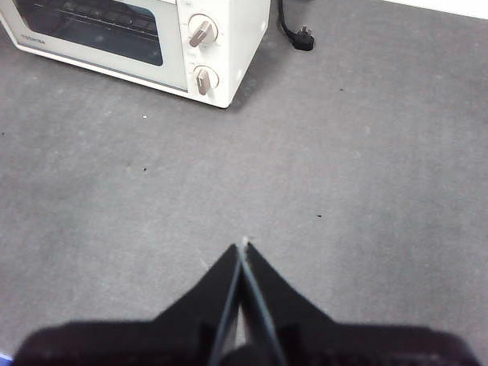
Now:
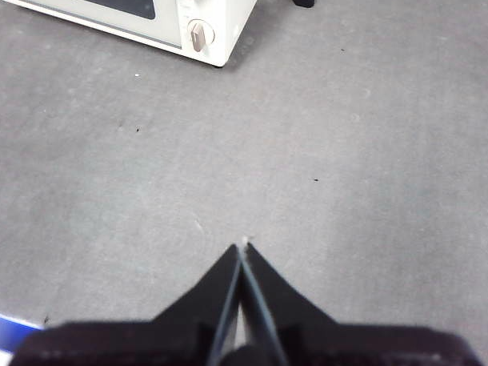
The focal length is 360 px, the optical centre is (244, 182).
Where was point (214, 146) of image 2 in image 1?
[218, 184]
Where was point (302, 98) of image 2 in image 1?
[303, 136]
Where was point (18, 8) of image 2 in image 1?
[33, 56]
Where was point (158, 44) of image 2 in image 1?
[165, 88]
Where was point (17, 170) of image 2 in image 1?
[27, 211]
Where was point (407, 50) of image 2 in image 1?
[404, 89]
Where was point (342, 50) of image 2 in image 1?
[341, 89]
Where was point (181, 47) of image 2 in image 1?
[187, 91]
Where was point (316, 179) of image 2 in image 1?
[319, 215]
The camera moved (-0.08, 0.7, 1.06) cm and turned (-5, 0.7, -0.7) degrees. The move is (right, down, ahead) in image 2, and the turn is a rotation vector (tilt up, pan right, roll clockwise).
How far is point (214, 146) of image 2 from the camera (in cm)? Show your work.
In image 1: (218, 184)
Lens distortion: small
Without the rotation = (218, 184) rotated by (5, -0.7, 0.7) degrees = (214, 152)
Parallax in y = 152 − 146 = 6 px, too small to triangulate
Depth by eye ≈ 48.4 cm
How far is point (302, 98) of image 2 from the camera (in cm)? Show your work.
In image 1: (303, 136)
Lens distortion: small
Without the rotation = (303, 136) rotated by (5, -0.7, 0.7) degrees = (300, 104)
Parallax in y = 104 − 98 = 6 px, too small to triangulate
Depth by eye ≈ 53.1 cm
